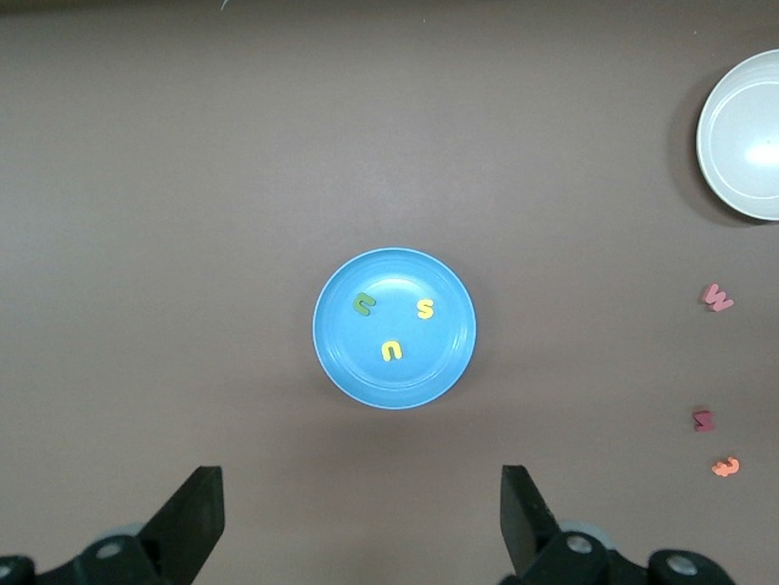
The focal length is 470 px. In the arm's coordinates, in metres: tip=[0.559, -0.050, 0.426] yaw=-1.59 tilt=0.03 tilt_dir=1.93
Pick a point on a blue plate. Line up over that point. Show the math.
Blue plate: at (393, 313)
Spot straight below the gripper: (394, 314)
Error right in the image ~ -0.001 m
Error up in the image ~ 0.001 m
Image right, in the arm's axes = (cos(yaw), sin(yaw)) = (cos(-1.59), sin(-1.59)) = (-0.019, -1.000)
Image up, in the arm's axes = (-sin(yaw), cos(yaw)) = (1.000, -0.019)
Move = error right * image right + error up * image up = -0.001 * (-0.019, -1.000) + 0.001 * (1.000, -0.019) = (0.001, 0.001) m
Goal = tip + move = (0.559, -0.050) + (0.001, 0.001) = (0.560, -0.049) m
Distance to move = sqrt(0.001**2 + 0.001**2) = 0.001 m
Lined up to begin with (within 0.02 m)? 0.001 < 0.02, so yes
